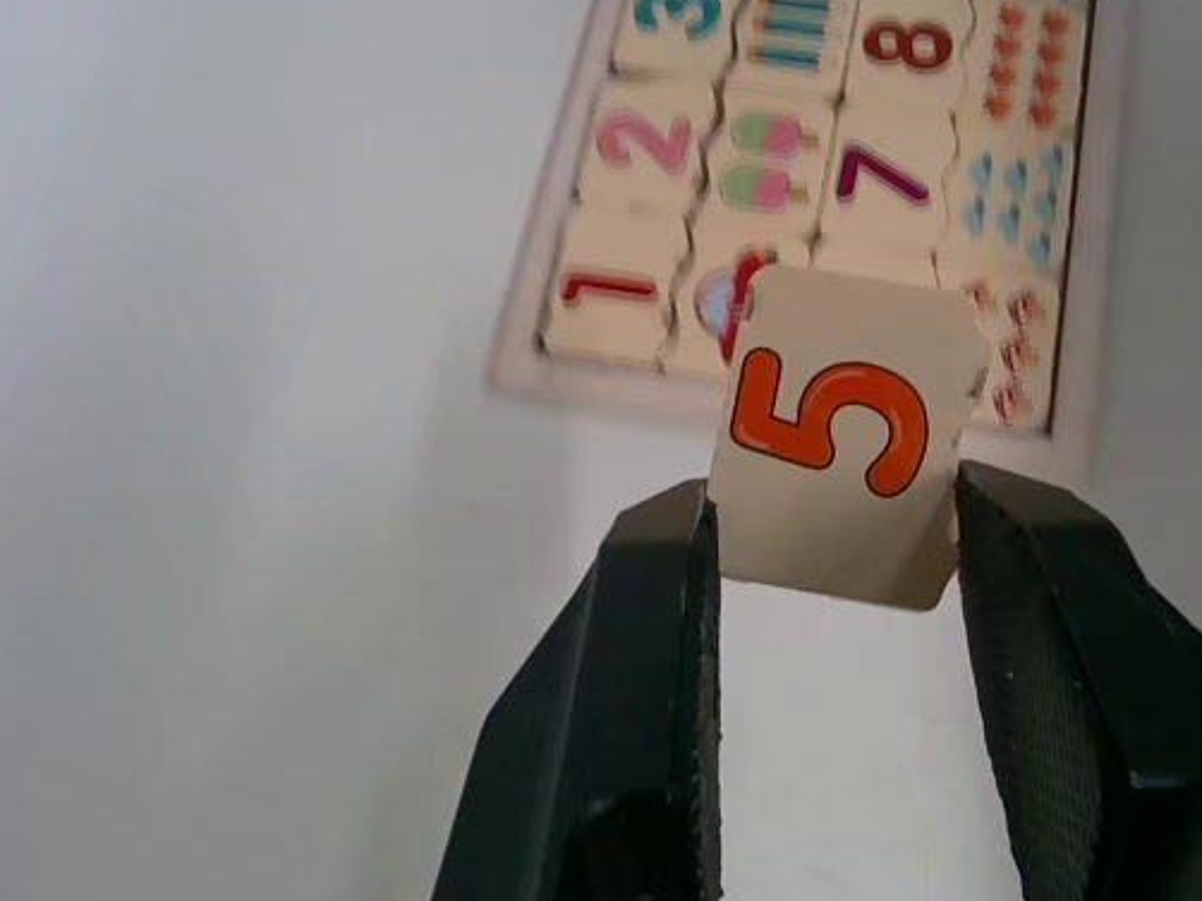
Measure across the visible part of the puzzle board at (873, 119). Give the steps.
Actual size ≈ 12.8 cm
Edge pixels: (575, 71), (1114, 159)
Size in the image = √((1114 − 575)² + (159 − 71)²) = 546 px
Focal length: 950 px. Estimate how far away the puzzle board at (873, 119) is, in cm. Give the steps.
Depth = focal length × actual size / size in the image = 950 × 12.8 / 546 = 22.3 cm
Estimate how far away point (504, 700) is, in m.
0.07
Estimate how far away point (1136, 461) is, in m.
0.20
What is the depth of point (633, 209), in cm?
21.2
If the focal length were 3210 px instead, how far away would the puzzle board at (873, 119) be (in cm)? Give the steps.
Depth = focal length × actual size / size in the image = 3210 × 12.8 / 546 = 75.3 cm
